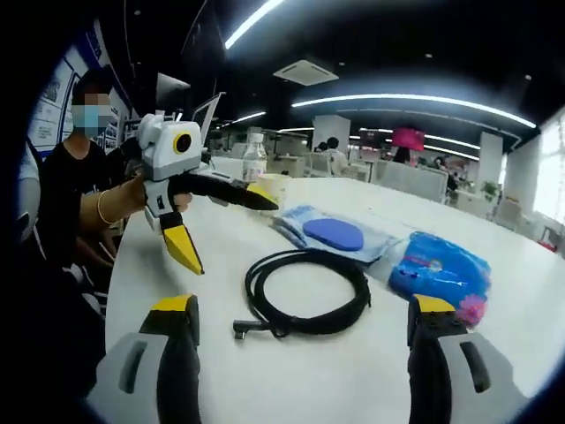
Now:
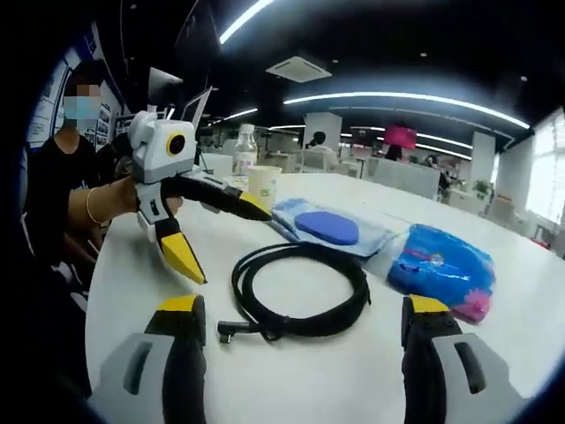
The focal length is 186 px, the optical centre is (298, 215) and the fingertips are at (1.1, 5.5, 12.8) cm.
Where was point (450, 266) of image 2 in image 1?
[448, 272]
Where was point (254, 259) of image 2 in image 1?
[266, 264]
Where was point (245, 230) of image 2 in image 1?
[257, 236]
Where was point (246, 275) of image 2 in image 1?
[258, 278]
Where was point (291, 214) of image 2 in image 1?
[300, 221]
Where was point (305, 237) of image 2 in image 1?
[313, 243]
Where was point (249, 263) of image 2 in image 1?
[261, 268]
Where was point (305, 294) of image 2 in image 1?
[312, 297]
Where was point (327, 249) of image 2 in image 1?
[332, 255]
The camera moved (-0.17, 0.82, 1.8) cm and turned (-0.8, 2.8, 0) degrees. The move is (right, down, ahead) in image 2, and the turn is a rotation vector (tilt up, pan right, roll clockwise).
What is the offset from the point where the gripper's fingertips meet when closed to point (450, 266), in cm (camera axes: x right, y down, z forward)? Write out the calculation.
Same point in image 1: (448, 272)
Lens distortion: noticeable, but triangulation still works here
Corrected for the turn = (448, 272) rotated by (0.8, -2.8, 0) degrees = (433, 267)
Parallax in x = 433 − 450 = -17 px
Pixels from centre = 433 − 298 = 135 px
Depth = (focal length × move right − pixels from centre × move ahead) ÷ parallax = (186 × (-0.17) − 135 × 1.8) ÷ (-17) = (-31.62 − 243) ÷ (-17) = -274.62 ÷ (-17) = 16.2 cm
Right of the camera ≈ 18.3 cm
Down from the camera ≈ 6.1 cm
Offset = (right, down, depth) − fingertips = (18.3, 6.1, 16.2) − (1.1, 5.5, 12.8) = (17.2, 0.6, 3.4) cm
Between the fingers? no
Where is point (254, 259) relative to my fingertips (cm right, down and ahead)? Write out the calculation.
Same point in image 1: (266, 264)
Lens distortion: small
Corrected for the turn = (266, 264) rotated by (0.8, -2.8, 0) degrees = (257, 262)
Parallax in x = 257 − 254 = 3 px, too small to triangulate
Estimated depth ≈ 20.4 cm
Right of the camera ≈ -5.0 cm
Down from the camera ≈ 5.0 cm
Offset = (right, down, depth) − fingertips = (-5.0, 5.0, 20.4) − (1.1, 5.5, 12.8) = (-6.1, -0.5, 7.6) cm
Between the fingers? no
